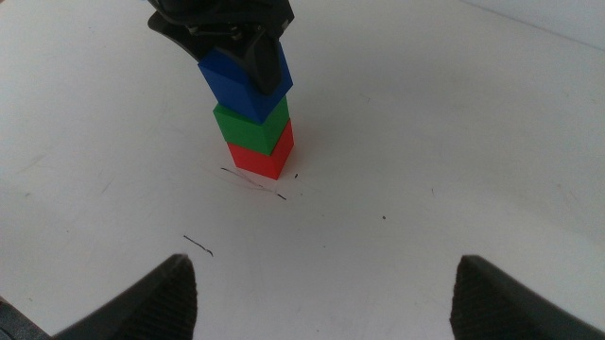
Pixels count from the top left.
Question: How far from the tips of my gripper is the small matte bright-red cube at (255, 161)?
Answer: 0.330 m.

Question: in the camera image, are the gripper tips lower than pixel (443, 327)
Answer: No.

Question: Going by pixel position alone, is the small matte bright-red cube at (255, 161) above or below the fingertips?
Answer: Above.

